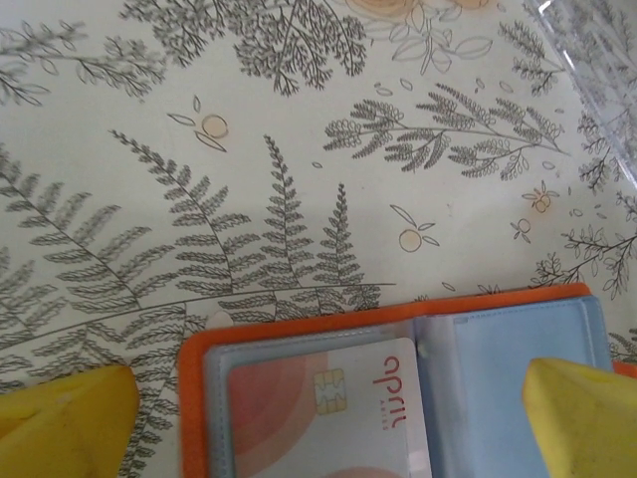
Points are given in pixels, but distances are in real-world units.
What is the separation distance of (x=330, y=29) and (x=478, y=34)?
2.59 inches

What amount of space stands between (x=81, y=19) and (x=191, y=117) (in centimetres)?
4.0

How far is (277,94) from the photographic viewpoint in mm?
126

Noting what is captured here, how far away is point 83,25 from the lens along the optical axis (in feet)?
0.359

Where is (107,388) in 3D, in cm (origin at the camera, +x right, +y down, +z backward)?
(-4.7, 3.2, -8.4)

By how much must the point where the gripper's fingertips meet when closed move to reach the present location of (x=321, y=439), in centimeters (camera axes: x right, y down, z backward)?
(-0.2, 2.1, -1.3)

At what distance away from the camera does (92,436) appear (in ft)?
0.257

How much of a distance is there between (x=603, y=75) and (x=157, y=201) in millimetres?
203

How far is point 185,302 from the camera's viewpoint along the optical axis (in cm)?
10.8

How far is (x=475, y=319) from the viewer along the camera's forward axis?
0.405 ft

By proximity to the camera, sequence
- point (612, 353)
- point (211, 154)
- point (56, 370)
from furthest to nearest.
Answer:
point (612, 353) > point (211, 154) > point (56, 370)

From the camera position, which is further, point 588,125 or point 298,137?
point 588,125

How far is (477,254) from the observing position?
0.142m

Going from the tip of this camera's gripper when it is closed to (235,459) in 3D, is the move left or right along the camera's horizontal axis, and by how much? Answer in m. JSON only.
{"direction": "left", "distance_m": 0.025}

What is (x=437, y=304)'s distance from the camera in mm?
132

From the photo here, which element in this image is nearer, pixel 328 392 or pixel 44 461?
pixel 44 461

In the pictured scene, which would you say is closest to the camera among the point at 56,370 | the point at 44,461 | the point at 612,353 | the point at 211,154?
the point at 44,461

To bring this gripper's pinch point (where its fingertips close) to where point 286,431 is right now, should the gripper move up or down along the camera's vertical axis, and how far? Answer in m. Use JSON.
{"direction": "down", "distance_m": 0.018}

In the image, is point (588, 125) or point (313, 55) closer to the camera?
point (313, 55)

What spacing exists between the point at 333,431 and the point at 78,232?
0.088 meters

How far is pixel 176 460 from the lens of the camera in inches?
4.00

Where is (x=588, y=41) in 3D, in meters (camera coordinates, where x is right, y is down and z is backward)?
(0.125, -0.093, -0.180)

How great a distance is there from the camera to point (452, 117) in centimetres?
14.7

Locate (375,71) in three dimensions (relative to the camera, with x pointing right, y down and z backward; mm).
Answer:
(19, -61, -139)

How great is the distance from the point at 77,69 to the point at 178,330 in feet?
0.256

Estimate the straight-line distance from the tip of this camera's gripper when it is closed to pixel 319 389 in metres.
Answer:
0.017

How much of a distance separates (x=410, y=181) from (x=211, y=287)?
76 mm
